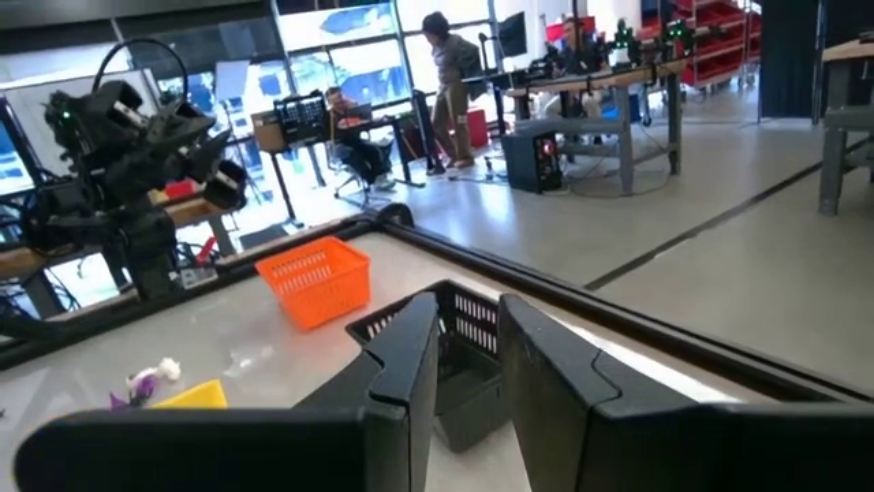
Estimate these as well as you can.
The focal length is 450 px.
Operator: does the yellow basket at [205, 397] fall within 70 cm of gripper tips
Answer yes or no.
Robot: yes
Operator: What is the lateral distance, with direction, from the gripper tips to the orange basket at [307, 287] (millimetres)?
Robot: left: 154 mm
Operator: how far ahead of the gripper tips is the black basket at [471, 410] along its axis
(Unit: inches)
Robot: approximately 5.3 in
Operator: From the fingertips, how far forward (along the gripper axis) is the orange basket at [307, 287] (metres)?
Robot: approximately 0.358 m
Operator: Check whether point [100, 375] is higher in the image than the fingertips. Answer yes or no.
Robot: no
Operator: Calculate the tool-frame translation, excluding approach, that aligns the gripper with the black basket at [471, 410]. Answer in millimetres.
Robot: right: 14 mm, then down: 145 mm
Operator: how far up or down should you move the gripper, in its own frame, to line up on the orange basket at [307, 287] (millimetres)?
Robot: down: 166 mm
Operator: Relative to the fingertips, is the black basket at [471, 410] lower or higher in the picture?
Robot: lower
